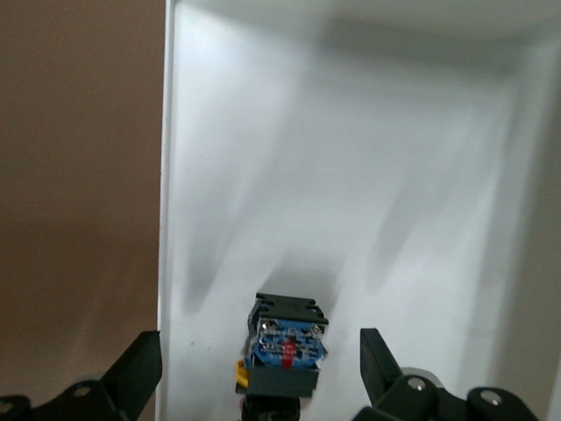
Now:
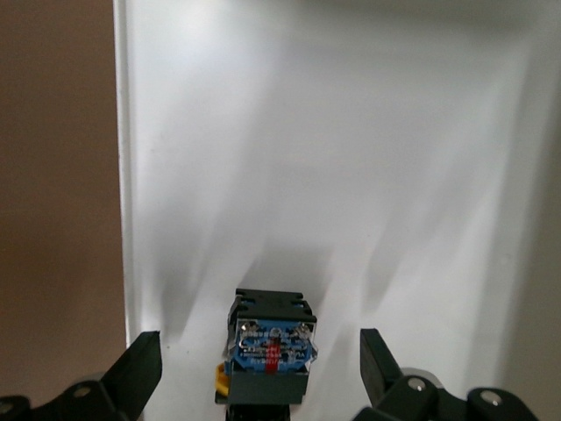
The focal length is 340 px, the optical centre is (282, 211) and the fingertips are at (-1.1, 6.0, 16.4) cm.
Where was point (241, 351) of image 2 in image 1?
[261, 347]
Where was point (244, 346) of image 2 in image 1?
[263, 343]
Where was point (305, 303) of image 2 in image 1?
[317, 308]
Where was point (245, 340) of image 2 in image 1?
[265, 337]
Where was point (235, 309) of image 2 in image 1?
[256, 310]
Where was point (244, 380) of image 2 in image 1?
[263, 373]
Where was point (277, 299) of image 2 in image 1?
[293, 303]
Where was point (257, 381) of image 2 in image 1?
[273, 374]
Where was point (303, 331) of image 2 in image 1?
[316, 332]
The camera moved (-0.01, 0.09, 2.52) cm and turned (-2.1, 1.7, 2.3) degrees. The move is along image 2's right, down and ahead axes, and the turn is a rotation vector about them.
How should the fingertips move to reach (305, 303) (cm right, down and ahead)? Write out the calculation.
Match in image 1: (317, 308)
Lens distortion: small
Without the rotation = (317, 308) rotated by (2.1, -1.7, -2.3) degrees = (310, 293)
Shift in y = 293 - 303 = -10 px
Pixels from centre = 293 - 211 = 82 px
Depth = (focal length * move down - pixels from centre * move ahead) / shift = (340 * 0.09 - 82 * 2.52) / (-10) = (30.6 - 206.64) / (-10) = -176.04 / (-10) = 17.6 cm
Right of the camera = (x - centre x) * depth / focal length = (305 - 282) * 17.6 / 340 = 1.2 cm
Down from the camera = (y - centre y) * depth / focal length = (303 - 211) * 17.6 / 340 = 4.8 cm
Offset = (right, down, depth) - fingertips = (1.2, 4.8, 17.6) - (-1.1, 6.0, 16.4) = (2.3, -1.2, 1.2) cm
Between the fingers? maybe
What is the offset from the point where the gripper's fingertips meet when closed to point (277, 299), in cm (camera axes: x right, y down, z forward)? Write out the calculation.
Match in image 1: (293, 303)
Lens distortion: small
Without the rotation = (293, 303) rotated by (2.1, -1.7, -2.3) degrees = (286, 289)
Shift in y = 289 - 299 = -10 px
Pixels from centre = 289 - 211 = 78 px
Depth = (focal length * move down - pixels from centre * move ahead) / shift = (340 * 0.09 - 78 * 2.52) / (-10) = (30.6 - 196.56) / (-10) = -165.96 / (-10) = 16.6 cm
Right of the camera = (x - centre x) * depth / focal length = (277 - 282) * 16.6 / 340 = -0.2 cm
Down from the camera = (y - centre y) * depth / focal length = (299 - 211) * 16.6 / 340 = 4.3 cm
Offset = (right, down, depth) - fingertips = (-0.2, 4.3, 16.6) - (-1.1, 6.0, 16.4) = (0.9, -1.7, 0.2) cm
Between the fingers? maybe
